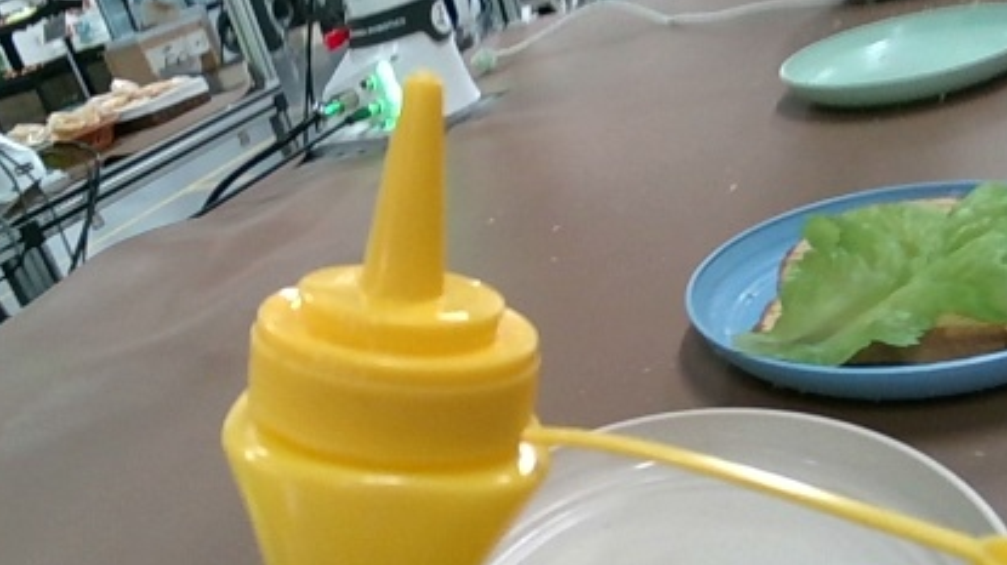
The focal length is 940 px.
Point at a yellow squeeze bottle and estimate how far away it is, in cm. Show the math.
Position in the image: (379, 454)
Edge pixels: (231, 411), (502, 529)
Size in pixels = √((502 − 231)² + (529 − 411)²) = 296 px
Physical size ≈ 3.7 cm
Depth = focal length × physical size ÷ size in pixels = 940 × 3.7 ÷ 296 = 11.8 cm
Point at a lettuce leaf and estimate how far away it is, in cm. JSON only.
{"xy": [886, 270], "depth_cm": 40.9}
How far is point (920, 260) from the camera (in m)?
0.418
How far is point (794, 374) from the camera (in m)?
0.389
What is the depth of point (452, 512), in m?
0.115
